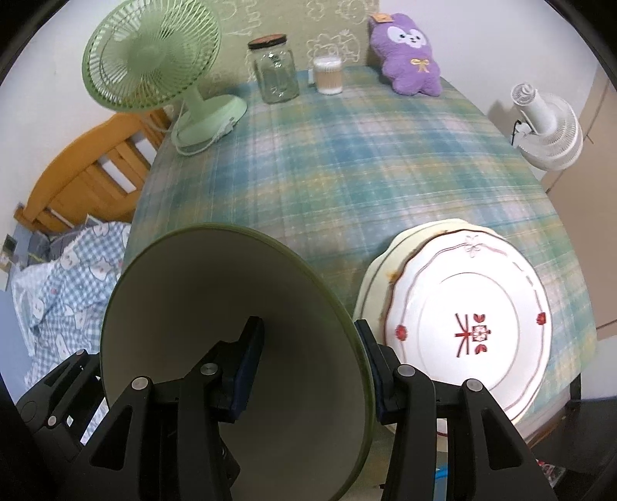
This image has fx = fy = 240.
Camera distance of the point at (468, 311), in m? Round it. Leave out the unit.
0.17
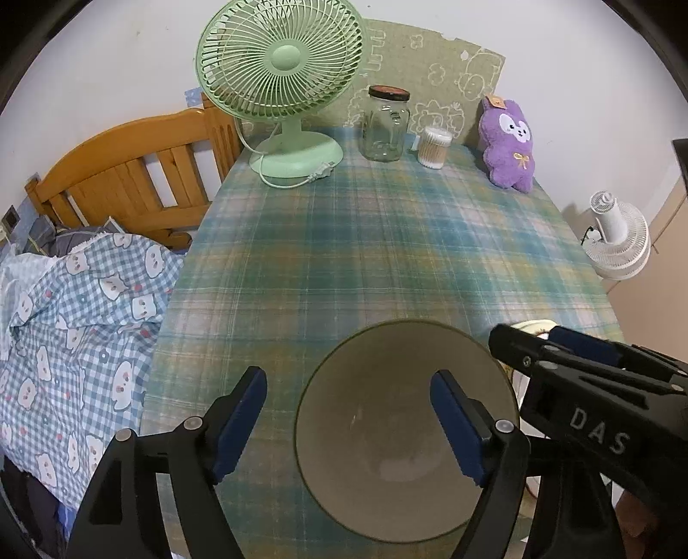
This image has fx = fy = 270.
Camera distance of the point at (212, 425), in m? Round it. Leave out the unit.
0.07
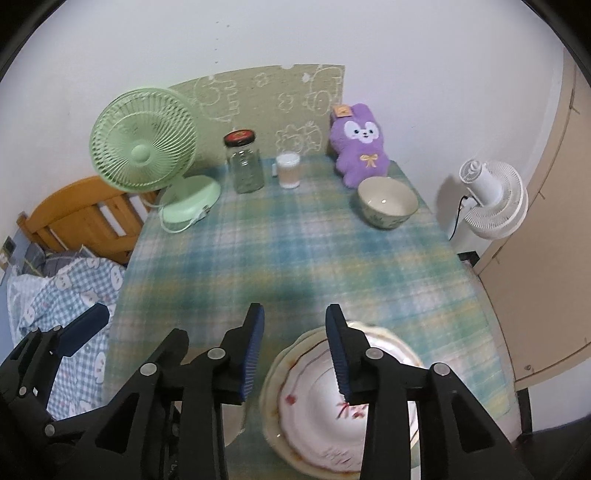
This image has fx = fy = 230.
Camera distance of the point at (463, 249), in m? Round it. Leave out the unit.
1.12
